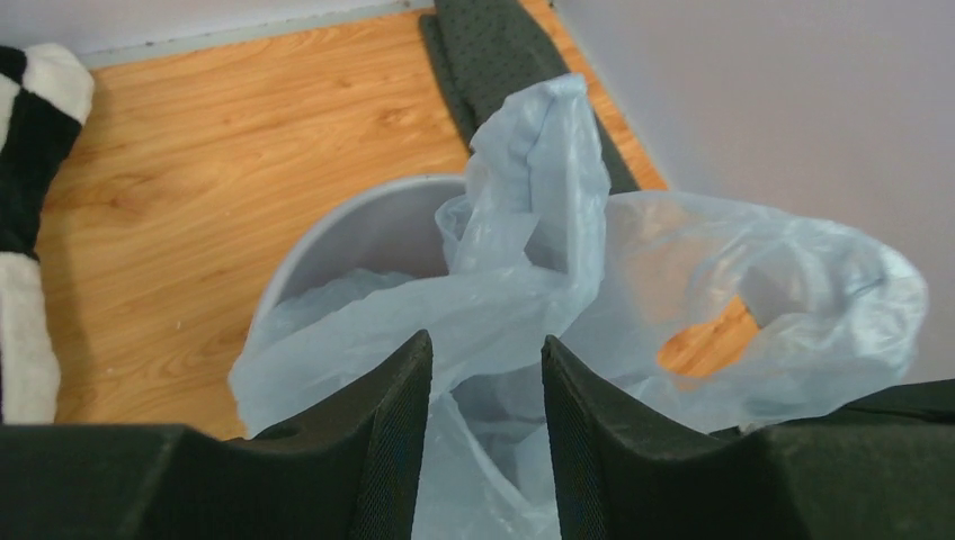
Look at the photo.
How far forward is the bin near (x=339, y=225), measured from the fingertips along where the gripper points?
1: 11 cm 2: 25 cm
1
If the gripper were to line up with the bin near (x=339, y=225), would it shift left or right?
1: right 2: left
2
